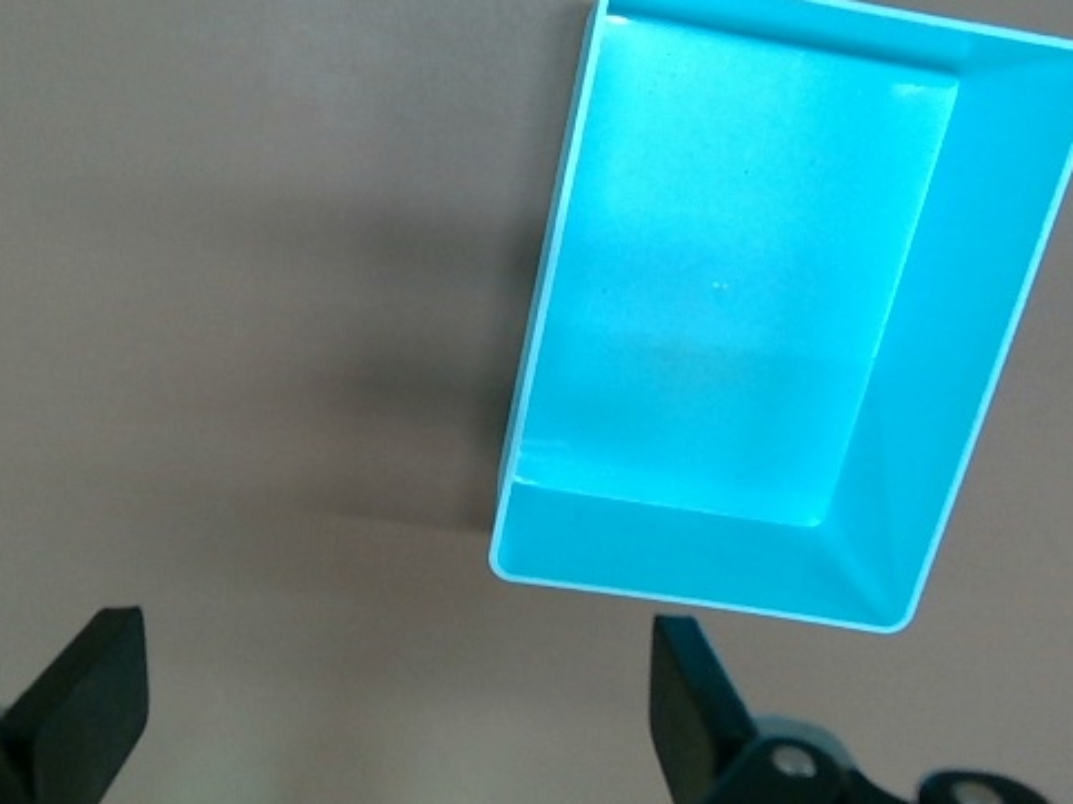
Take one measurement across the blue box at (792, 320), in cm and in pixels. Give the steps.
True span ≈ 31.7 cm
Opposite edges: (735, 606), (856, 3)
Span in the image = √((856 - 735)² + (606 - 3)²) = 615 px
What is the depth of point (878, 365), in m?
0.53
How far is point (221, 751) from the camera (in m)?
0.61
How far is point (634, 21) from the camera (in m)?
0.48
